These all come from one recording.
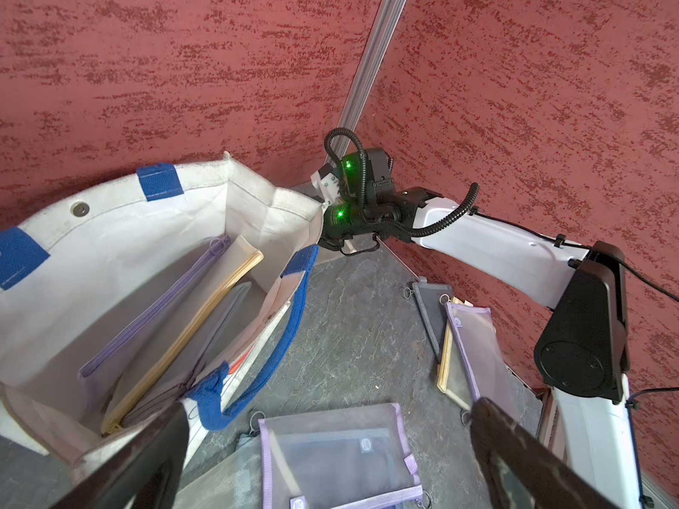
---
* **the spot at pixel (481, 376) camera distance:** 572 mm.
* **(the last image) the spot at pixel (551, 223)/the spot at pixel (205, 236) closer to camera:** The spot at pixel (205, 236).
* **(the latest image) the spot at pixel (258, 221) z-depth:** 376 mm.
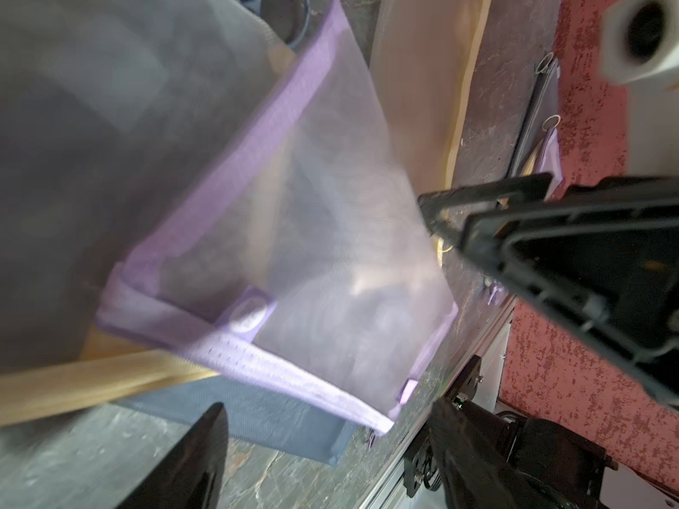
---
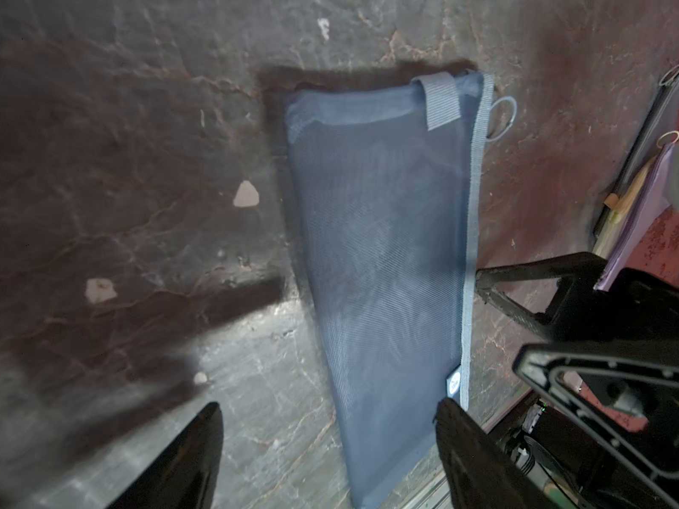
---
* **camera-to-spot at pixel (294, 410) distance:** 134 mm.
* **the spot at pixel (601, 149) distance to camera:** 304 mm.
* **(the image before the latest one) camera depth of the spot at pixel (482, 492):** 67 mm.
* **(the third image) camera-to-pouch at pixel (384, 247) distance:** 141 mm.
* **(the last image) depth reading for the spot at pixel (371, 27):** 107 mm.
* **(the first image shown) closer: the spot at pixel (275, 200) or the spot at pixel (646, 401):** The spot at pixel (275, 200).
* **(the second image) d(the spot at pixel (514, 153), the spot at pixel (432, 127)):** 234 mm.
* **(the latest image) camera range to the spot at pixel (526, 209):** 230 mm.
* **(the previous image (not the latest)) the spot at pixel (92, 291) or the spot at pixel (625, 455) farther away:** The spot at pixel (625, 455).
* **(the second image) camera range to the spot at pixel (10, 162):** 67 mm.
